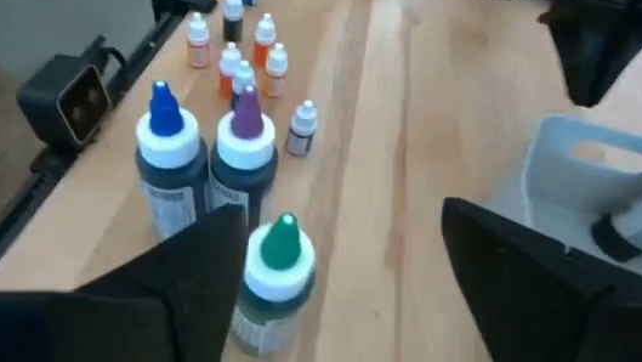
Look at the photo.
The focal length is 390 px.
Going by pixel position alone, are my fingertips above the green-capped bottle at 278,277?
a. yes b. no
a

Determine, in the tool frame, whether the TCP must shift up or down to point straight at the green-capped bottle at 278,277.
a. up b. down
b

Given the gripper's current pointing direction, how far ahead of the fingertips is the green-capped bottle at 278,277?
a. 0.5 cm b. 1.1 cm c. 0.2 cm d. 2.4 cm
d

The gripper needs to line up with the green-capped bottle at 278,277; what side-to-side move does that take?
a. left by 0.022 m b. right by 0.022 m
a

